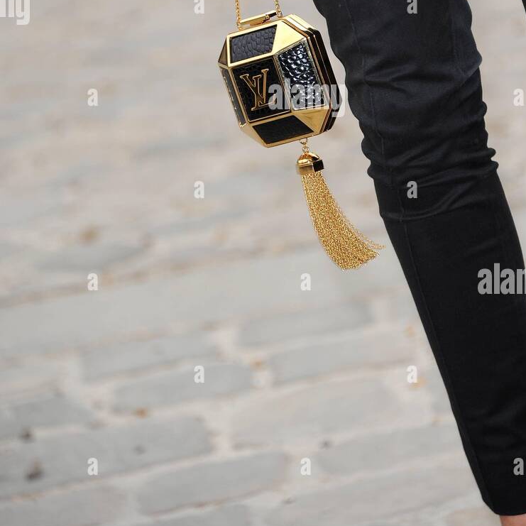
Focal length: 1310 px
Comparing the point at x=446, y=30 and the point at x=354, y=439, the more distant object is the point at x=354, y=439.
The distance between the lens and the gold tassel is 4.2ft.
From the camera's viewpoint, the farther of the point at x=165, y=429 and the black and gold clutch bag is the point at x=165, y=429.
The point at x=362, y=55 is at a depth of 3.7ft.
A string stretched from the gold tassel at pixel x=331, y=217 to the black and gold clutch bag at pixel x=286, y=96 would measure 0.5ft.
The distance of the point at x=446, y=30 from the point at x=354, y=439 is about 2.5ft.
